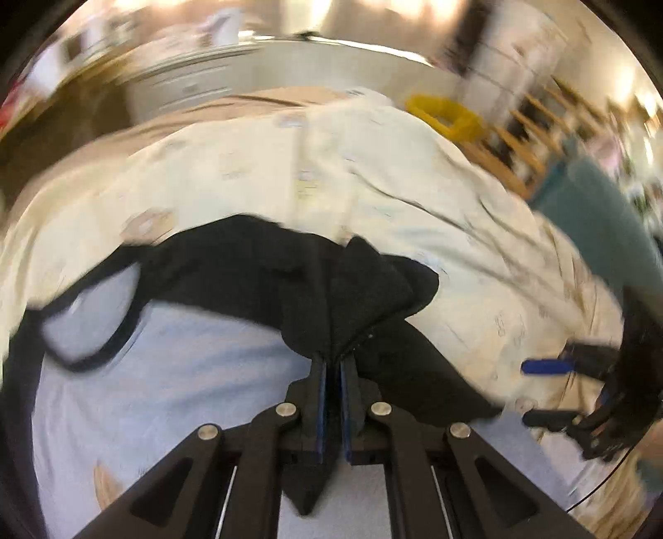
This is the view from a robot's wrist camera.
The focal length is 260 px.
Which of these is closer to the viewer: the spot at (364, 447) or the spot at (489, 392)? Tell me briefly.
The spot at (364, 447), by the look of it.
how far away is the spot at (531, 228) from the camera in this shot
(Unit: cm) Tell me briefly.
Estimated at 26.3cm.
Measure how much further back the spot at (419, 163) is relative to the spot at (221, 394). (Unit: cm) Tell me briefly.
About 15.0cm further away.
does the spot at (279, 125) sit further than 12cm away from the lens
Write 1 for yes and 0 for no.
1
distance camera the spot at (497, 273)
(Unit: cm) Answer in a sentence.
I'd estimate 25.2cm.
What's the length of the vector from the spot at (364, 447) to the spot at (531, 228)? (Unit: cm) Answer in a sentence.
I get 35.6cm.
